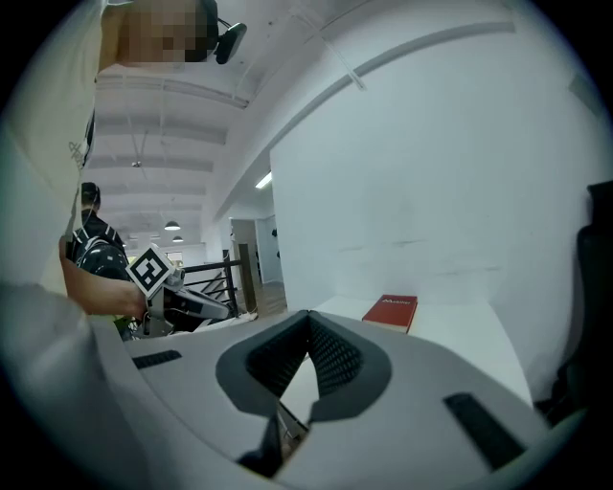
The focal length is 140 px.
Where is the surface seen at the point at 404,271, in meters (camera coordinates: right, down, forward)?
(0.440, 0.129, 0.573)

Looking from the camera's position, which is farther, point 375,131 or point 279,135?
point 279,135

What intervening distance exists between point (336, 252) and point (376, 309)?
1.308 ft

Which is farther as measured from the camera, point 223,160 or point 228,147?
point 223,160

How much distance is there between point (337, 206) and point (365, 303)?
0.550 meters

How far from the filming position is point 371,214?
674mm

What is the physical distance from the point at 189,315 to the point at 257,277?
15.770ft

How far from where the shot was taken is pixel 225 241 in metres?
3.976

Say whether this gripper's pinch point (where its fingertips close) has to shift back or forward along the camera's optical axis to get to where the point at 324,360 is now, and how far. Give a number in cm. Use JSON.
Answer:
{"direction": "back", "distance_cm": 2.7}

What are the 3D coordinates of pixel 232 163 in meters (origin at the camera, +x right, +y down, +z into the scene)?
(-1.205, -1.290, 2.027)

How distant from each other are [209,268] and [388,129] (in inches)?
90.78

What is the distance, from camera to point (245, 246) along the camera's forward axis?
7.034 ft

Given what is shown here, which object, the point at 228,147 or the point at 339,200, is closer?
the point at 339,200

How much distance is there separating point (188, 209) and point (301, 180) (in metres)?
5.677

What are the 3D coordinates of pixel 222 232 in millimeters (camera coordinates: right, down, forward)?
(-2492, -314, 3948)

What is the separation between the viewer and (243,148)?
1.667 m

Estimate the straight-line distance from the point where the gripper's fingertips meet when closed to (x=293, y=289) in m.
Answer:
1.118

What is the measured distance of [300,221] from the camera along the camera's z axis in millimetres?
1050

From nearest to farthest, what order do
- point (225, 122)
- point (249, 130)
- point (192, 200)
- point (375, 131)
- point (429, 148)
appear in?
point (429, 148) < point (375, 131) < point (249, 130) < point (225, 122) < point (192, 200)

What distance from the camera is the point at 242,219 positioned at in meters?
4.353

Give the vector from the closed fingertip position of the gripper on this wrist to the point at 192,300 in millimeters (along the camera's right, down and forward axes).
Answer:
(-189, 47, 93)

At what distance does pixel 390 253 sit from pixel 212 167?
14.960 feet

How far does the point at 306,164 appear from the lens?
95.6cm

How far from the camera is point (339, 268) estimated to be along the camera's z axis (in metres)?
0.833

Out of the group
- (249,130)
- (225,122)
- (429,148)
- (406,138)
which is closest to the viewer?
(429,148)

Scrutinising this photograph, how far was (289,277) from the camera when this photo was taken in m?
1.198

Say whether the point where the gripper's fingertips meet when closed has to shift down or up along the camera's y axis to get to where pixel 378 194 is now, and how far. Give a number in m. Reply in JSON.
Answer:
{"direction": "up", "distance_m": 0.283}
